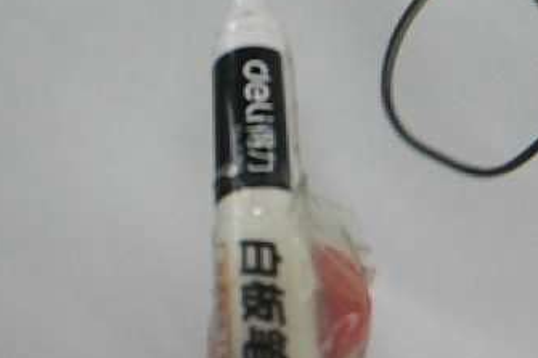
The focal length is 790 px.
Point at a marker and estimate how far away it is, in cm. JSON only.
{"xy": [264, 342], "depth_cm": 11.8}
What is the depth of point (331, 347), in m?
0.133
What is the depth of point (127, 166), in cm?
27.8
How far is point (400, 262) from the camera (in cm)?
24.5
